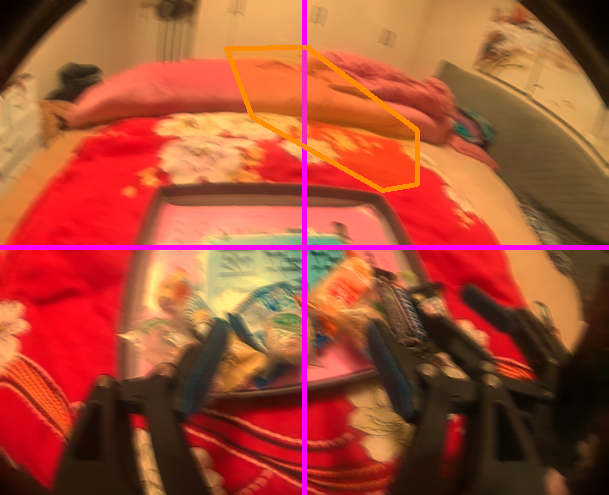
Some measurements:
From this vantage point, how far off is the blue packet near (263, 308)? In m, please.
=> approximately 0.188 metres
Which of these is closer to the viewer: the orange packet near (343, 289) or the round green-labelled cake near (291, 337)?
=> the round green-labelled cake
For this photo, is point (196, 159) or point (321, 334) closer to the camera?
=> point (321, 334)
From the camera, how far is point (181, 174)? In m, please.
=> approximately 0.302 metres
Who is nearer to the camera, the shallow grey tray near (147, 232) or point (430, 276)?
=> the shallow grey tray near (147, 232)
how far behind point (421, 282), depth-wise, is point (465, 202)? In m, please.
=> approximately 0.167 metres
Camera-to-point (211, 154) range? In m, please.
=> approximately 0.332 metres
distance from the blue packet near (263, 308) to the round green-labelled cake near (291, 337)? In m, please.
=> approximately 0.043 metres
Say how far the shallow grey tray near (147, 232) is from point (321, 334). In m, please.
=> approximately 0.205 metres
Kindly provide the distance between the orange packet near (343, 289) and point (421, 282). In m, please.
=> approximately 0.108 metres
